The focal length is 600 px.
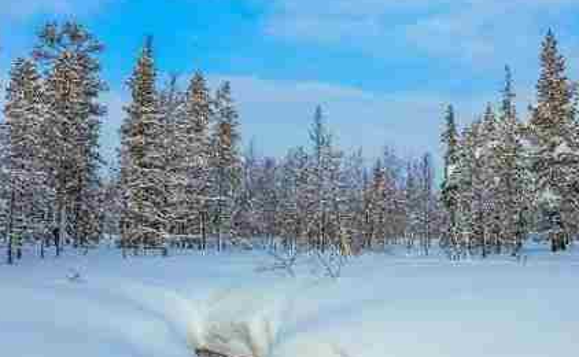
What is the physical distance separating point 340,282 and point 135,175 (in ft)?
75.1

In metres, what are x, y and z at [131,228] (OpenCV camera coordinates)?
(-9.58, 3.05, 37.67)

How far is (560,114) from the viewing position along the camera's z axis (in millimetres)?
37265

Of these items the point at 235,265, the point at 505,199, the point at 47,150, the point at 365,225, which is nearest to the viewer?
the point at 235,265

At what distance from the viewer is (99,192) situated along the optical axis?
43030 mm

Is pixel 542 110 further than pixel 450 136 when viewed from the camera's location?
No

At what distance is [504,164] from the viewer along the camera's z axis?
138ft

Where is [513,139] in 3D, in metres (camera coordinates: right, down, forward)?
(15.75, -2.75, 41.34)

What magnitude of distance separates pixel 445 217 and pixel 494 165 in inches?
731

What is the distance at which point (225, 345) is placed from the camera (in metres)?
17.0

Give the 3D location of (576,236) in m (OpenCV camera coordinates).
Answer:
(21.64, 4.40, 43.98)

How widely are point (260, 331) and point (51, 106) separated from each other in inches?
885

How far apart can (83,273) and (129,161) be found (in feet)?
48.2

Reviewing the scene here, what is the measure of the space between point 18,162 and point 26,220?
417 cm

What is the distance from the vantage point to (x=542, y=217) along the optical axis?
128 feet

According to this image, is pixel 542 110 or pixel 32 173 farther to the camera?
pixel 542 110

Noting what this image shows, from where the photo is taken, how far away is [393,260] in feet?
84.4

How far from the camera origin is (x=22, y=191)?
3075 centimetres

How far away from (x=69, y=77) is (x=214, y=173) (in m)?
15.4

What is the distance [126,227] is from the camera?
38237 mm

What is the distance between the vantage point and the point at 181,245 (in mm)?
50400

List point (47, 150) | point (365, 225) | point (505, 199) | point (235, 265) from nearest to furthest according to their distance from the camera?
point (235, 265) → point (47, 150) → point (505, 199) → point (365, 225)

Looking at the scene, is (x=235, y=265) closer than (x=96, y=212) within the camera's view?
Yes
